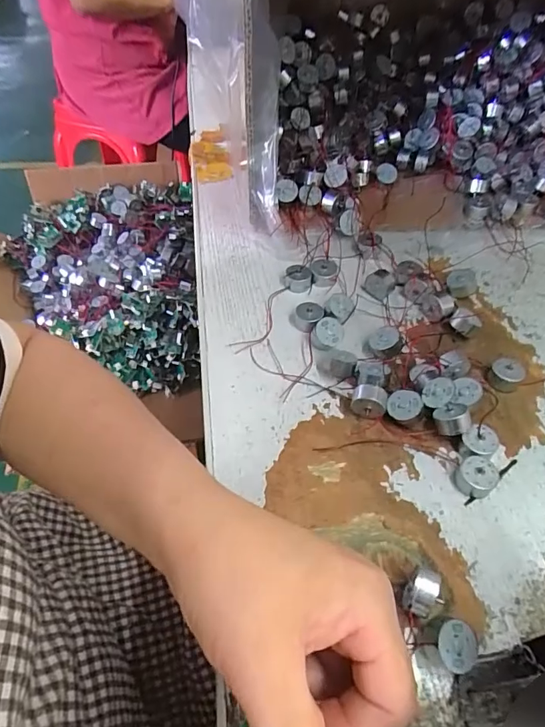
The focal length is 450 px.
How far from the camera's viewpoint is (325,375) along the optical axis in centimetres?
34.6

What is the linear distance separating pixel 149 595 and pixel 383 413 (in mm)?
278

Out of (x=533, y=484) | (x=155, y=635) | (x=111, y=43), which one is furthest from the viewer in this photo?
(x=111, y=43)

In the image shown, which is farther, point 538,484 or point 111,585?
point 111,585

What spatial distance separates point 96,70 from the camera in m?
1.15

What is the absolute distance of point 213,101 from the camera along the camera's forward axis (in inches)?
33.20

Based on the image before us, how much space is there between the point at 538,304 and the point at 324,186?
234 mm

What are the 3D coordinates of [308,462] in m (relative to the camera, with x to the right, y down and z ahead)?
(0.024, 0.067, 0.301)

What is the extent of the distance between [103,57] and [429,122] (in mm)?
946

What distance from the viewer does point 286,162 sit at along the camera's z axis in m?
0.48

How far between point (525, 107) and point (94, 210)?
612mm

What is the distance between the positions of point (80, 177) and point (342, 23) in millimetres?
471

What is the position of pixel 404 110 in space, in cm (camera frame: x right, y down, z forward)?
(15.5, -29.6, 54.3)

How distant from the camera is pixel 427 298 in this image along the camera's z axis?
0.38 metres

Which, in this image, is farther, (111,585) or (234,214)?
(234,214)

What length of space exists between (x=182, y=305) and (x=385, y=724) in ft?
1.50

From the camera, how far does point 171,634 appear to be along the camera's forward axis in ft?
1.32

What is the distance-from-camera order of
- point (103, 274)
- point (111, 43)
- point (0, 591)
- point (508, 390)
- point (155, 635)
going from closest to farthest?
point (0, 591) → point (508, 390) → point (155, 635) → point (103, 274) → point (111, 43)

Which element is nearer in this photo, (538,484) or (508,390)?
(538,484)

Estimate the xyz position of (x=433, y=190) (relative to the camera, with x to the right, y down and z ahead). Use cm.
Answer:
(18.2, -19.5, 52.1)

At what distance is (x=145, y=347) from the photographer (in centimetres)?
54.6

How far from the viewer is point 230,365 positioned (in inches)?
13.83

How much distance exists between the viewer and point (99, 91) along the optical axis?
1199 millimetres
